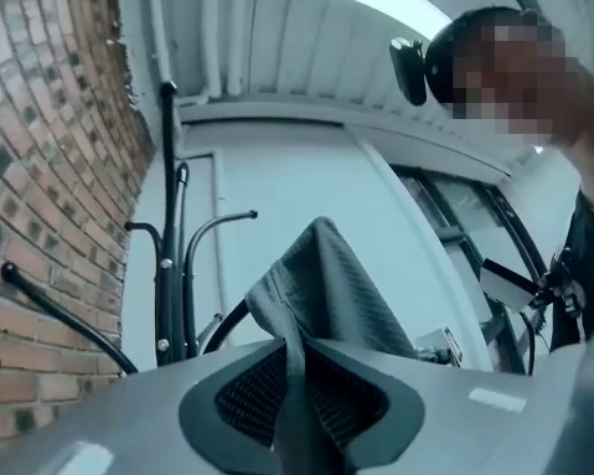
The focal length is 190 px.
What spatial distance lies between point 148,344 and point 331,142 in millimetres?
1474

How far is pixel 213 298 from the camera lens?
57.1cm

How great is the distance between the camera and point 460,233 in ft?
4.73

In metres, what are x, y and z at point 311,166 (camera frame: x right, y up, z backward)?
(0.084, 0.403, -1.029)

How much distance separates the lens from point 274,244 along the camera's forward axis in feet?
2.34

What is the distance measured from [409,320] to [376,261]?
279 millimetres

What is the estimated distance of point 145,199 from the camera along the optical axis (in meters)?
0.73

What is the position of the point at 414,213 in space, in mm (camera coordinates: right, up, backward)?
(654, 137, -941)

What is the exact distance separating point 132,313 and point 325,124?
1.68 meters

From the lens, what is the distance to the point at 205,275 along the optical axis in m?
0.61

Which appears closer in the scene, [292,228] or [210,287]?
[210,287]

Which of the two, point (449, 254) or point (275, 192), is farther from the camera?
point (449, 254)

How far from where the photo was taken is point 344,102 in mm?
1396

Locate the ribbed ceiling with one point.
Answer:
[310, 60]

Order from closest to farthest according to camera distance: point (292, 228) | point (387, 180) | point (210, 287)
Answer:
point (210, 287) → point (292, 228) → point (387, 180)

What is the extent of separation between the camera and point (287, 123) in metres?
1.29

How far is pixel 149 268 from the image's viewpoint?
57.6 centimetres

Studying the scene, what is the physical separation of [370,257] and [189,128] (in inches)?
53.32
